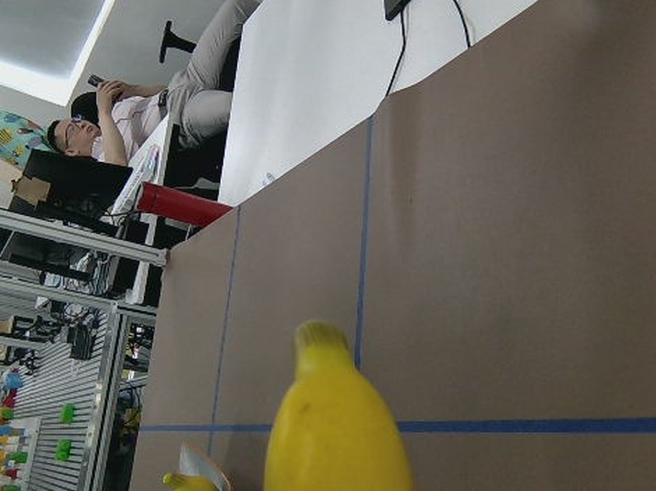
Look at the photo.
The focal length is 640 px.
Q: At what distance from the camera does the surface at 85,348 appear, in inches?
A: 82.4in
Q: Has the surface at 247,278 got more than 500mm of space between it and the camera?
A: yes
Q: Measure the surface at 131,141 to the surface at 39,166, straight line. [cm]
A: 77.7cm
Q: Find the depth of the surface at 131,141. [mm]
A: 2782mm
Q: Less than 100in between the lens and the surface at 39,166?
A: yes
